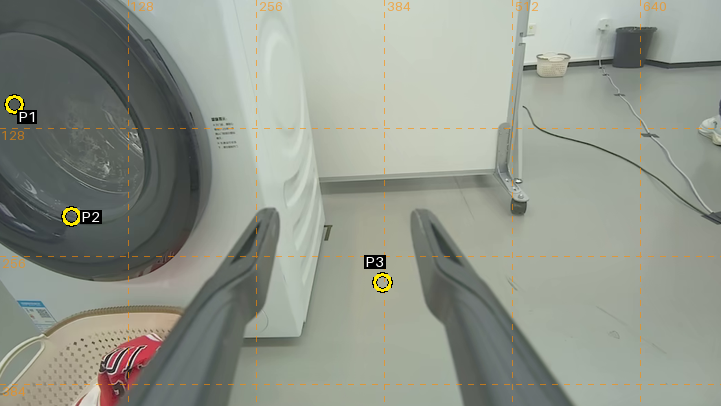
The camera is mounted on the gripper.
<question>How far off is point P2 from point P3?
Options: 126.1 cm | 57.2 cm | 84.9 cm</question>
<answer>57.2 cm</answer>
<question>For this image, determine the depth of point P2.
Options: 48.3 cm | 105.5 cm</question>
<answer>48.3 cm</answer>
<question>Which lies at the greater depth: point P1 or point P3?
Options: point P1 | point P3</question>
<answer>point P3</answer>
